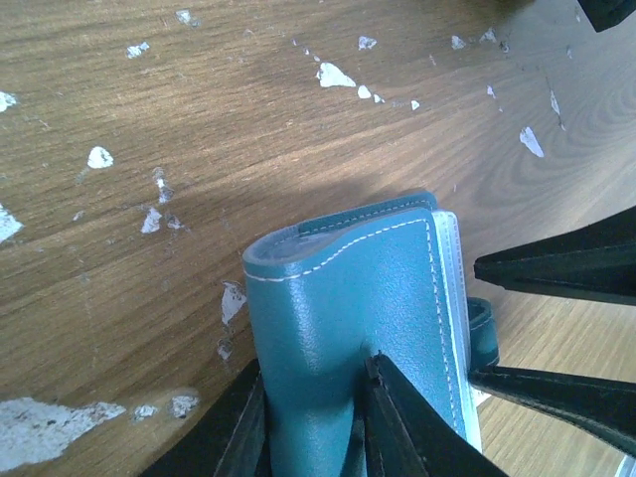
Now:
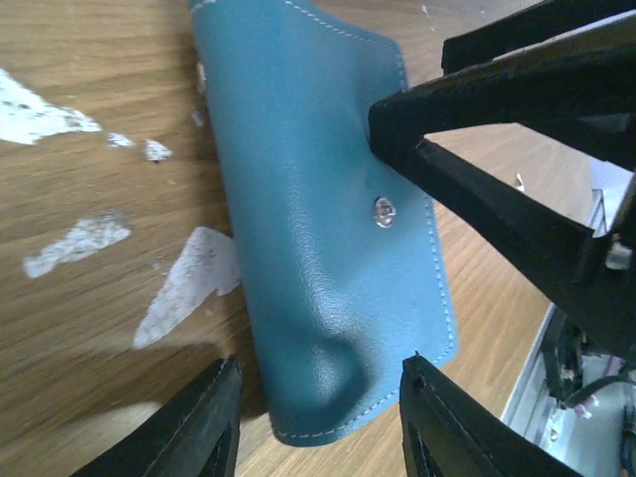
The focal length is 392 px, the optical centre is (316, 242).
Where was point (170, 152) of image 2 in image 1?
[197, 400]
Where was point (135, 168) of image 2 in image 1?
[162, 431]
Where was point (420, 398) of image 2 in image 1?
on the gripper
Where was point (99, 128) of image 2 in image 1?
[124, 409]
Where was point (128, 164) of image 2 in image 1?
[155, 431]
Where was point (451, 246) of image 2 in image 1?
[528, 352]
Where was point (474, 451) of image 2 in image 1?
on the gripper
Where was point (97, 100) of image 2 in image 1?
[120, 383]
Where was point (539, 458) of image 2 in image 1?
on the gripper
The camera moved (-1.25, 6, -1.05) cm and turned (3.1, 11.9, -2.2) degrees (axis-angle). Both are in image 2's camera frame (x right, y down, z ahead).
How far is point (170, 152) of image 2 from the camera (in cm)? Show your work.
Match in image 1: (197, 400)
Lens distortion: small
With the camera's turn undone = (197, 400) rotated by (-3.1, -11.9, 2.2) degrees = (89, 435)
Shift in y = 435 - 152 = 283 px
Pixels from centre = 435 - 242 = 193 px
Depth = (focal length * move down - pixels from centre * move ahead) / shift = (392 * 6 - 193 * (-1.05)) / 283 = (2352 - (-202.65)) / 283 = 2554.65 / 283 = 9.0 cm
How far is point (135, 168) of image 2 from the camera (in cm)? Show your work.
Match in image 1: (162, 431)
Lens distortion: small
With the camera's turn undone = (162, 431) rotated by (-3.1, -11.9, 2.2) degrees = (42, 474)
Shift in y = 474 - 168 = 306 px
Pixels from centre = 474 - 242 = 232 px
Depth = (focal length * move down - pixels from centre * move ahead) / shift = (392 * 6 - 232 * (-1.05)) / 306 = (2352 - (-243.6)) / 306 = 2595.6 / 306 = 8.5 cm
